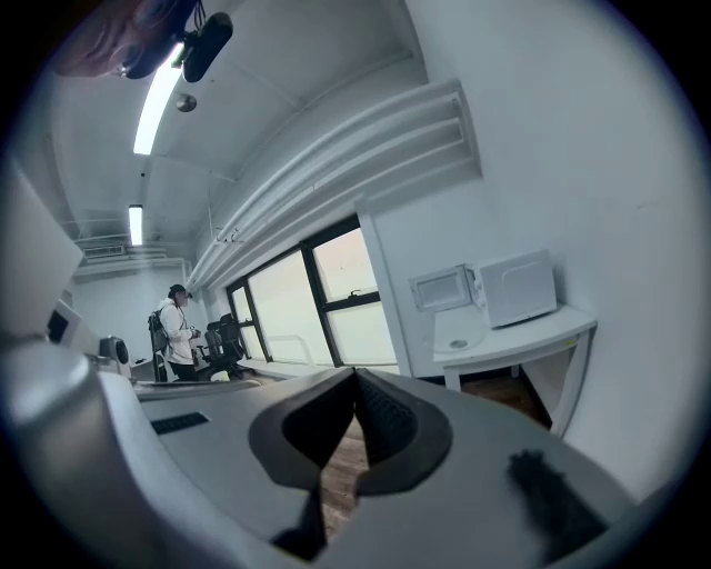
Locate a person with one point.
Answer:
[174, 328]

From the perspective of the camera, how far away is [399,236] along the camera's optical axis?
1.288 m

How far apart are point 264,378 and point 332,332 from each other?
1617mm

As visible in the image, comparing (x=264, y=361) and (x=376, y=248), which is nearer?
(x=376, y=248)

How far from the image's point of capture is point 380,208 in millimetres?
1327

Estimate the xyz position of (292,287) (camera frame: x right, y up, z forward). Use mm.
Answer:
(-920, -16, 2275)

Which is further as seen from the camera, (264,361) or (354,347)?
(264,361)

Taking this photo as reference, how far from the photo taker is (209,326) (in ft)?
8.602

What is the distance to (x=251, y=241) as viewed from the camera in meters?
2.098

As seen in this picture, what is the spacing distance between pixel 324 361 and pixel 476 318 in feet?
6.639

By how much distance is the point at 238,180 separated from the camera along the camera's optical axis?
2.013m

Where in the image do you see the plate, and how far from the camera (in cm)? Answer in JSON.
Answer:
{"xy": [459, 338], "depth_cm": 58.7}

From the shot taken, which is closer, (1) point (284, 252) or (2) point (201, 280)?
(1) point (284, 252)

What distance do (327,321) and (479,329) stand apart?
5.625 ft

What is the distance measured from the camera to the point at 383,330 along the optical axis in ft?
5.769

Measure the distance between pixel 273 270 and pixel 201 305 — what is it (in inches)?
102.32

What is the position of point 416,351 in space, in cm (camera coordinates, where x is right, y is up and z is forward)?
(49.6, -56.1, 134.0)

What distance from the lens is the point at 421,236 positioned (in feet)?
3.973

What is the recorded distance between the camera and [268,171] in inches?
65.67

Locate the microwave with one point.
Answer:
(521,288)
